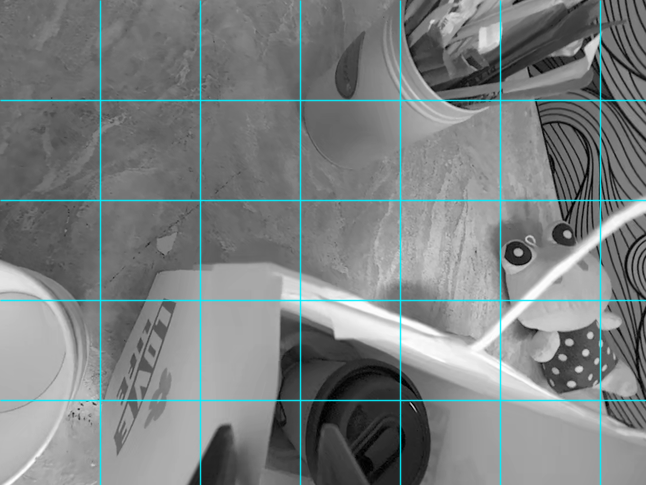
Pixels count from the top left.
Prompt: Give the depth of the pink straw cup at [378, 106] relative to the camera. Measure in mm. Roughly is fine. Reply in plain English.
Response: Approximately 319 millimeters.

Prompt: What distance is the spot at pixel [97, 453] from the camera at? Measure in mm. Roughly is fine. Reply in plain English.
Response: It's about 295 millimeters away.

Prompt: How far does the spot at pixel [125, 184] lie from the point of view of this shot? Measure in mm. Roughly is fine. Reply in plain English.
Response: The spot at pixel [125, 184] sits about 315 millimeters away.

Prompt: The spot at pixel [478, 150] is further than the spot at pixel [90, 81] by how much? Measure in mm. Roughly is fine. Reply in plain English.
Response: Looks like 229 millimeters.

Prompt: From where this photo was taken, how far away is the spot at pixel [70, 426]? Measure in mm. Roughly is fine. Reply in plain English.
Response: 286 millimeters or so.

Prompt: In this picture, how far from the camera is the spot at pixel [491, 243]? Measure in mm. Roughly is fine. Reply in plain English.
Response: Looks like 530 millimeters.

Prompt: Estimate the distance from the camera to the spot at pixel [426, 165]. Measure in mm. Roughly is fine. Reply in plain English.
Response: Somewhere near 488 millimeters.

